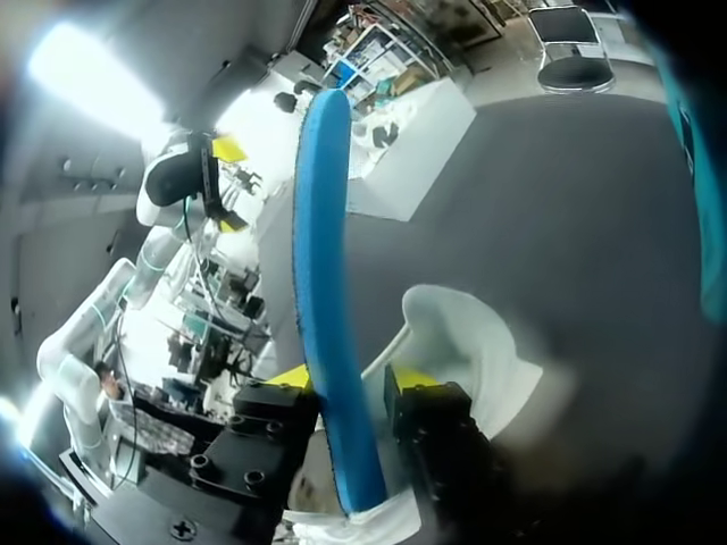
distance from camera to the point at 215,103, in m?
3.108 m.
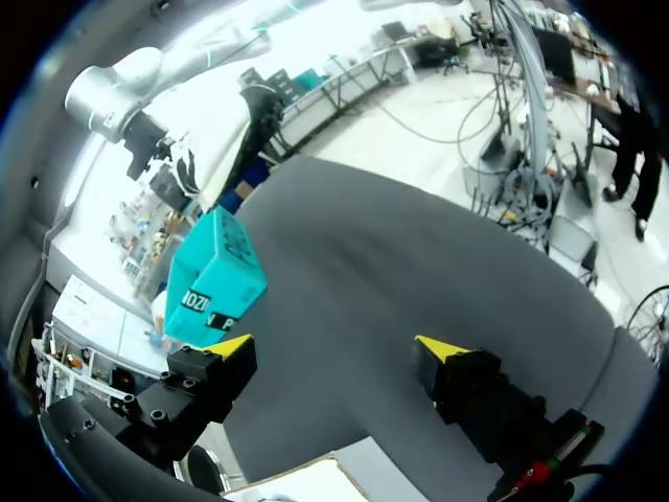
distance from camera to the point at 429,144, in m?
1.684 m.
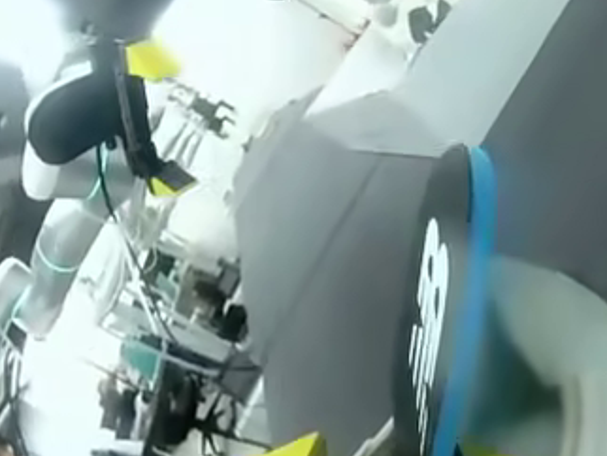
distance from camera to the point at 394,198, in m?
0.436 m.
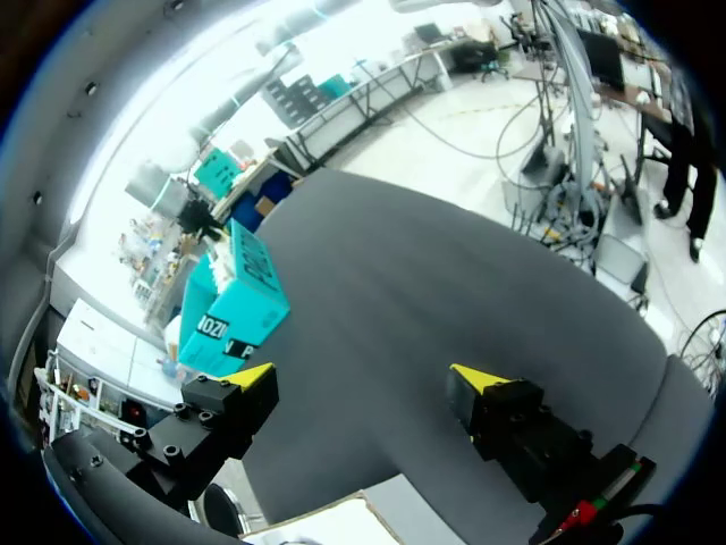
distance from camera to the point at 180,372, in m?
2.189 m.
